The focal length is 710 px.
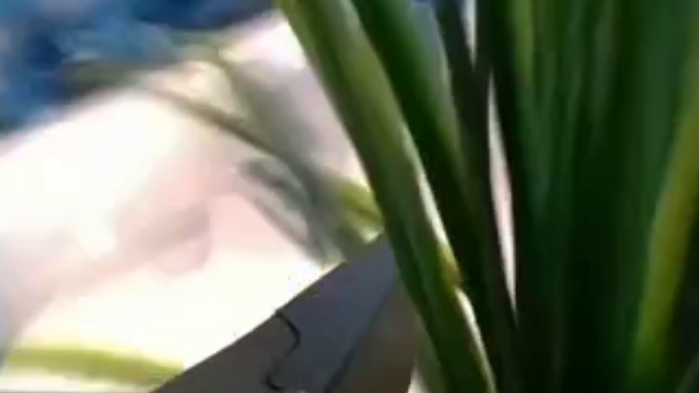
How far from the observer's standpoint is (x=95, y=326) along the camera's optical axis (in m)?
0.309

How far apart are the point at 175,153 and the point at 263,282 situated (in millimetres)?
106

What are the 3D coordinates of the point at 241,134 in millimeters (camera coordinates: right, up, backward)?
(-59, 35, -402)

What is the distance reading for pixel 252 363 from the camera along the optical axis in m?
0.066

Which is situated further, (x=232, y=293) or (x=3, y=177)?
(x=3, y=177)

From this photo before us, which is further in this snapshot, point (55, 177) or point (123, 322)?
point (55, 177)

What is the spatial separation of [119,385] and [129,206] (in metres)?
0.102

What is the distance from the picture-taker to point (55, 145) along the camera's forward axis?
402 mm

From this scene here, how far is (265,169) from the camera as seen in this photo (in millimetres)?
379

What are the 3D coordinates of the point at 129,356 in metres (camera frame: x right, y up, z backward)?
(-0.085, -0.063, -0.297)

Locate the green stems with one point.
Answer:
(603, 177)

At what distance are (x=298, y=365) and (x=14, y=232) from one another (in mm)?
326

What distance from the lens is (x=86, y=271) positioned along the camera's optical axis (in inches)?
13.09

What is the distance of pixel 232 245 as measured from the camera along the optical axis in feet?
1.111

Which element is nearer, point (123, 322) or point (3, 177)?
point (123, 322)

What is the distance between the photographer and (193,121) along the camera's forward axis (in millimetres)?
412

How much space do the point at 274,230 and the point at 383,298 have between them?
0.878 feet

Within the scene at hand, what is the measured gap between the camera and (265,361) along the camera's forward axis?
6.6 centimetres
